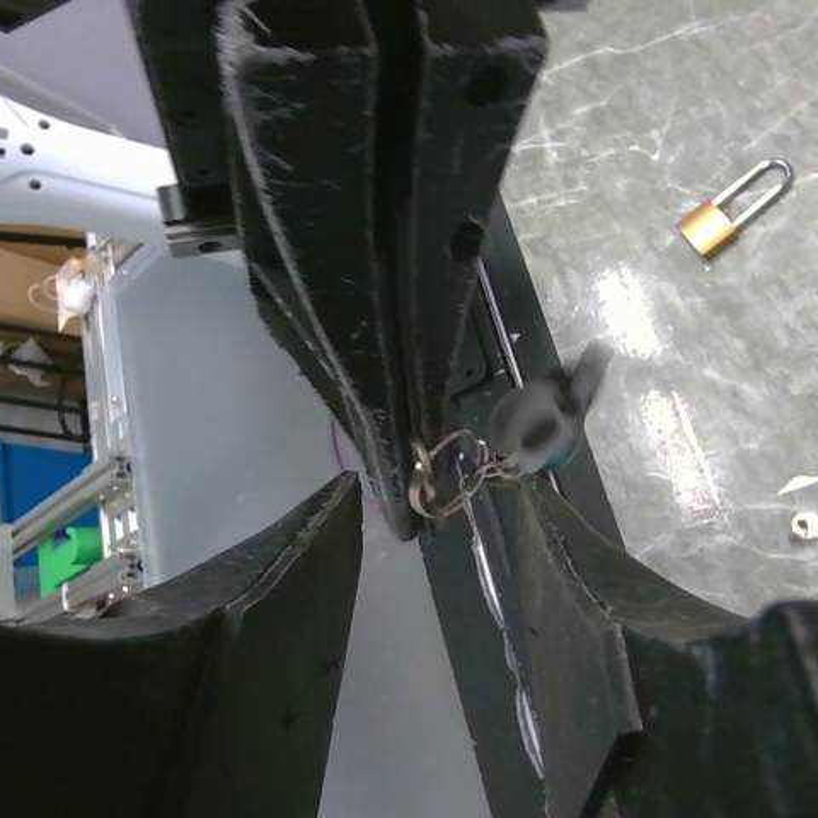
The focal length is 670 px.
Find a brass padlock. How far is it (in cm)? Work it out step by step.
Pixel: (706, 229)
Edges: (691, 242), (789, 164)
Apparent size = sqrt((789 - 691)^2 + (242 - 164)^2) = 125 px
Physical size ≈ 7.5 cm
Depth = focal length * physical size / apparent size = 670 * 7.5 / 125 = 40.2 cm
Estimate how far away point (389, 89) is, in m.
0.11
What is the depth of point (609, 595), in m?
0.08
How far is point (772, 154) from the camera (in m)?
0.42
